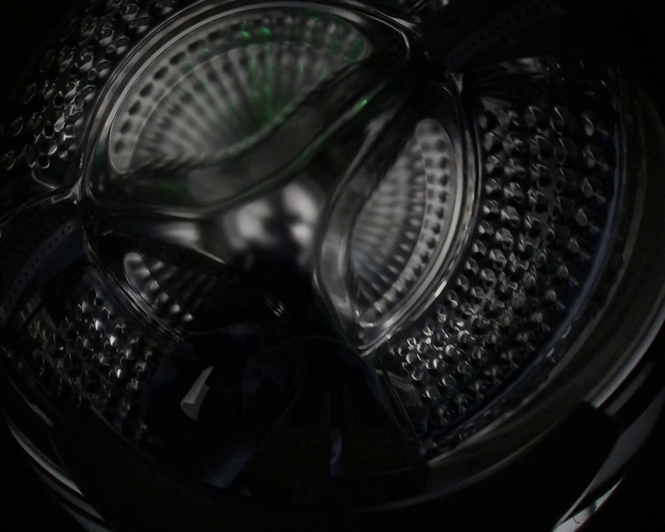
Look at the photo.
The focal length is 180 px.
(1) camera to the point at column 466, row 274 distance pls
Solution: 22.3 centimeters
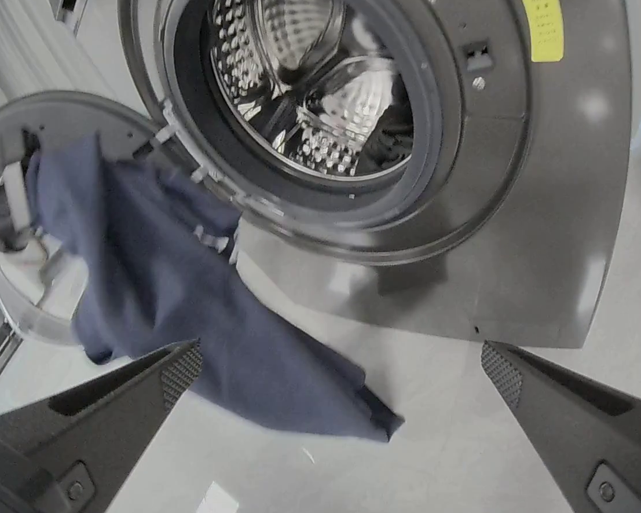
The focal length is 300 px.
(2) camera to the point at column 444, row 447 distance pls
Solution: 41.5 centimeters
